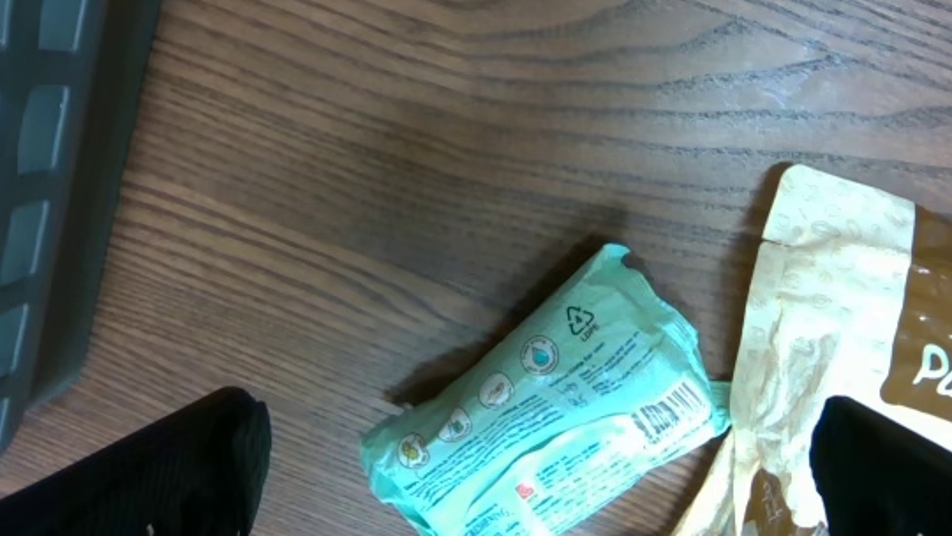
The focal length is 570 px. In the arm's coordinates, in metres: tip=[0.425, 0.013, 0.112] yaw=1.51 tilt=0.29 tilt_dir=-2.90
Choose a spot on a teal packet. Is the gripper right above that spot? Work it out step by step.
Teal packet: at (587, 401)
Going straight down, the gripper lands at: (558, 255)
Error right in the picture: about 0.012 m
Error up in the picture: about -0.044 m
Picture right, in the arm's axes = (cos(yaw), sin(yaw)) = (cos(1.51), sin(1.51)) = (0.061, 0.998)
Picture up, in the arm's axes = (-sin(yaw), cos(yaw)) = (-0.998, 0.061)
Move = error right * picture right + error up * picture up = 0.012 * (0.061, 0.998) + (-0.044) * (-0.998, 0.061) = (0.045, 0.009) m
Target = tip + move = (0.425, 0.013) + (0.045, 0.009) = (0.470, 0.022) m
Distance to move = sqrt(0.045^2 + 0.009^2) = 0.046 m
Lined up (within 0.02 m)? 0.046 >= 0.02, so no
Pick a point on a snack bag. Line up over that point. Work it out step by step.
Snack bag: at (921, 318)
Going straight down, the gripper lands at: (558, 255)
Error right in the picture: about 0.111 m
Error up in the picture: about -0.008 m
Picture right, in the arm's axes = (cos(yaw), sin(yaw)) = (cos(1.51), sin(1.51)) = (0.061, 0.998)
Picture up, in the arm's axes = (-sin(yaw), cos(yaw)) = (-0.998, 0.061)
Move = error right * picture right + error up * picture up = 0.111 * (0.061, 0.998) + (-0.008) * (-0.998, 0.061) = (0.015, 0.110) m
Target = tip + move = (0.425, 0.013) + (0.015, 0.110) = (0.440, 0.123) m
Distance to move = sqrt(0.015^2 + 0.110^2) = 0.111 m
Already lined up (within 0.02 m)? 0.111 >= 0.02, so no
